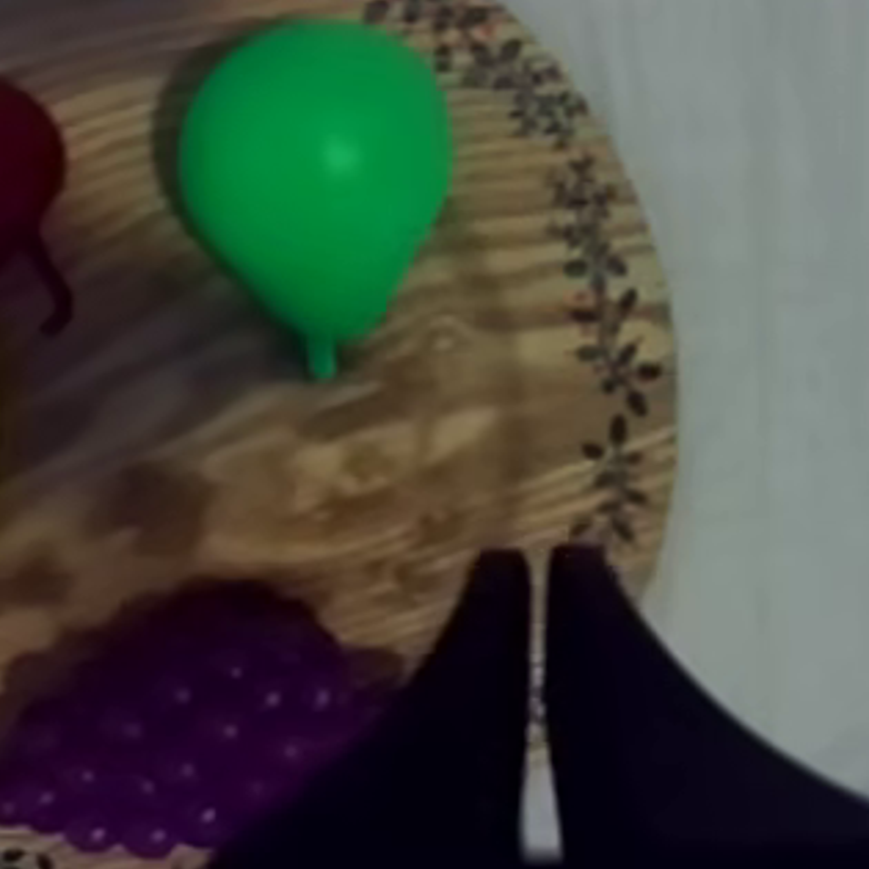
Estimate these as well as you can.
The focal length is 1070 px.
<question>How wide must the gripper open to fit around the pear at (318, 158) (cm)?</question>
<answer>about 6.8 centimeters</answer>
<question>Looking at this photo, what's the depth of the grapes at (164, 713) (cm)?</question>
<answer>about 26.6 centimeters</answer>
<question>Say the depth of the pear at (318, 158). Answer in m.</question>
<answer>about 0.240 meters</answer>
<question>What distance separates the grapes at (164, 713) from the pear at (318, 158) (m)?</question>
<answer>about 0.151 meters</answer>
